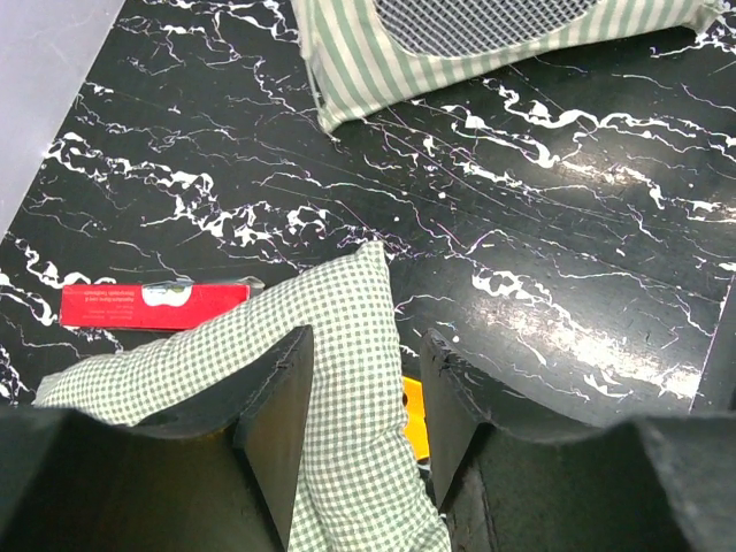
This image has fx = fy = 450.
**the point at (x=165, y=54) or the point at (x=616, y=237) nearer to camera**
The point at (x=616, y=237).

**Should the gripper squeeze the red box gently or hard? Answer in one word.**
Gently

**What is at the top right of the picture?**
Striped fabric item with a mesh panel

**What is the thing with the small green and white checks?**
Checked fabric item, like a cushion

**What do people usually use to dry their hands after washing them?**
A towel

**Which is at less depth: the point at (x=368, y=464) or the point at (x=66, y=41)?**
The point at (x=368, y=464).

